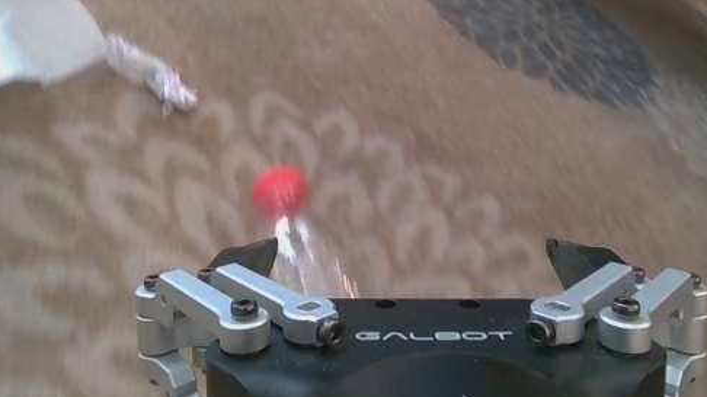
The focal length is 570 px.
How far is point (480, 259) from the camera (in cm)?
40.2
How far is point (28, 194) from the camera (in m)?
0.314
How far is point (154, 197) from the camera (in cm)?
34.3
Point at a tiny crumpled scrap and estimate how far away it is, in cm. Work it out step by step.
Position in the image: (153, 71)
Edges: (139, 85), (160, 58)
Size in pixels = √((160 − 139)² + (85 − 58)²) = 34 px
Physical size ≈ 2.5 cm
Distance from the camera = focal length × physical size ÷ size in pixels = 570 × 2.5 ÷ 34 = 41.9 cm
